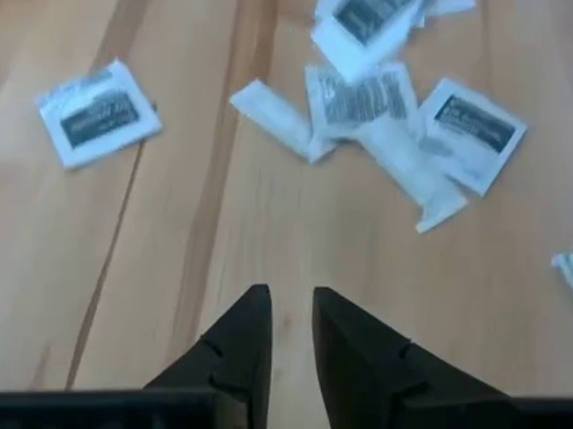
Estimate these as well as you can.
Measured point to point, the surface at (45, 106) and the surface at (93, 360) are 5.4 inches apart.
The distance from the surface at (347, 347) to the surface at (265, 70) is 7.8 inches.
The camera sees the surface at (347, 347) at a depth of 3.1 inches.
The surface at (268, 67) appears at a camera distance of 9.7 inches.
In camera coordinates, the surface at (45, 106) has a depth of 8.7 inches.
